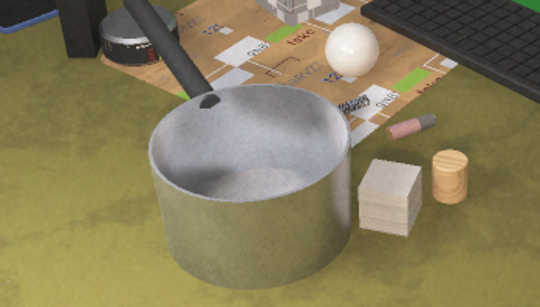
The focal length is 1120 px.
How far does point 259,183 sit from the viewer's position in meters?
1.044

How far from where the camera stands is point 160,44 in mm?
1060

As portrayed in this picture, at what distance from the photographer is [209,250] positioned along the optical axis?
920 mm

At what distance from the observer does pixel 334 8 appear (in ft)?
4.272

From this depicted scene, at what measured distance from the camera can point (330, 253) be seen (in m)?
0.947

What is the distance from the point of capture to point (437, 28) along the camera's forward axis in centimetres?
122.2
